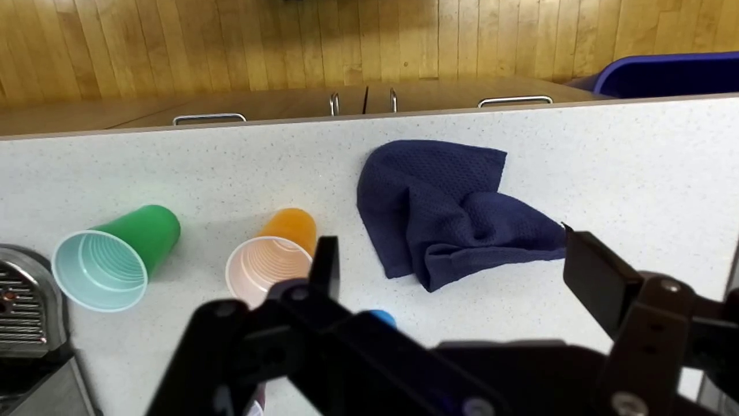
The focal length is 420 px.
Input: For my depth test, please say which of the spot at pixel (15, 28) and the green cup at pixel (155, 231) is the farther object.
Output: The spot at pixel (15, 28).
Input: For my depth test, please say which of the spot at pixel (689, 122) and the spot at pixel (394, 330) is the farther object.
Output: The spot at pixel (689, 122).
Input: For my depth test, please say which of the spot at pixel (317, 56) and the spot at pixel (485, 307) is the farther object.
Output: The spot at pixel (317, 56).
Input: Checking: how far is the spot at pixel (401, 178) from my camera right now?
Output: It's roughly 19.1 inches from the lens.
Input: In this picture, how far from the camera is the spot at pixel (124, 172)?
Output: Close to 19.7 inches.
Input: Give the 3D distance separating the spot at pixel (394, 330) and the green cup at pixel (155, 231).
Output: Estimated: 17.4 inches.
Input: Give an estimate of the distance between the spot at pixel (15, 28) and the spot at pixel (485, 307).
Output: That's roughly 58.4 inches.
